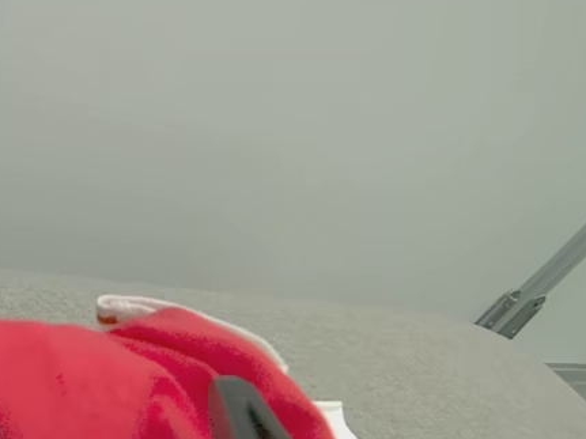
Operator: How far away does the point at x=483, y=292 sit from the point where this was shot in centimetres?
Robot: 117.8
Operator: The point at x=252, y=6 is how far from the camera in centimetres?
Robot: 63.8
Operator: What's the depth to the point at x=499, y=36 in centimetres?
Robot: 82.3
